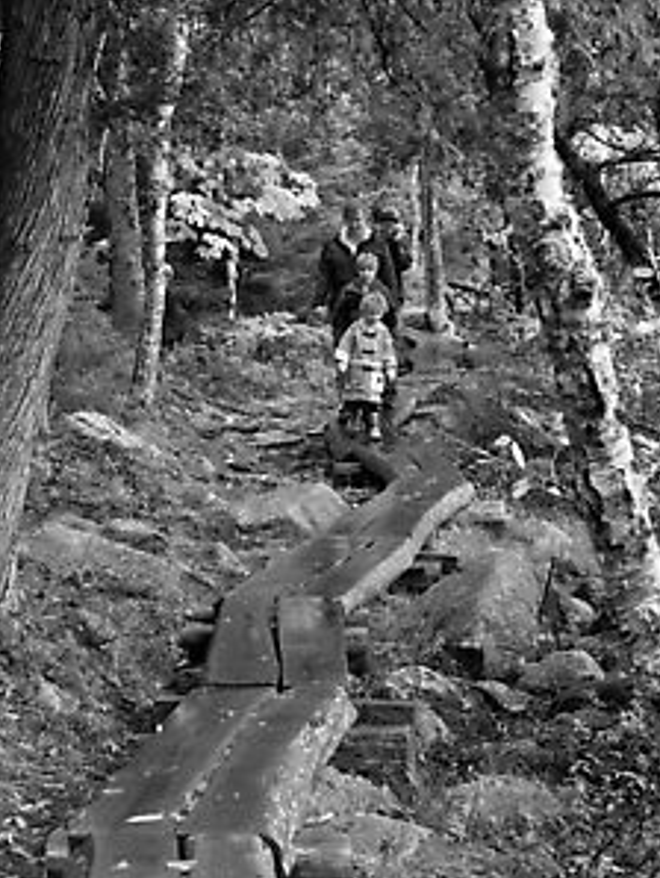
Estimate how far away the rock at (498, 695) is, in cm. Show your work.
Edge pixels: (473, 683), (528, 709)
Physical span ≈ 36.8 cm
Span in the image = √((528 − 473)² + (709 − 683)²) = 61 px
Focal length ≈ 1590 px
Depth = focal length × physical span / span in the image = 1590 × 36.8 / 61 = 959.2 cm
